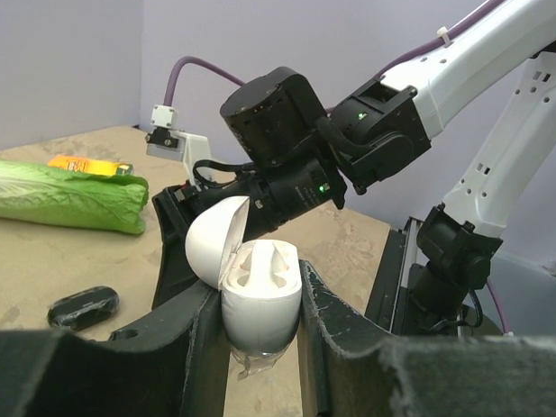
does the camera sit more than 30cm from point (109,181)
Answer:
yes
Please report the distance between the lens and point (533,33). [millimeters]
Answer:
282mm
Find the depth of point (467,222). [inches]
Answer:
15.8in
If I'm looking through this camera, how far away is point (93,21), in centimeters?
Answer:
72.8cm
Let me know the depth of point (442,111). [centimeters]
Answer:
29.2cm
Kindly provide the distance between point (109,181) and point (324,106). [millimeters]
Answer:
452mm
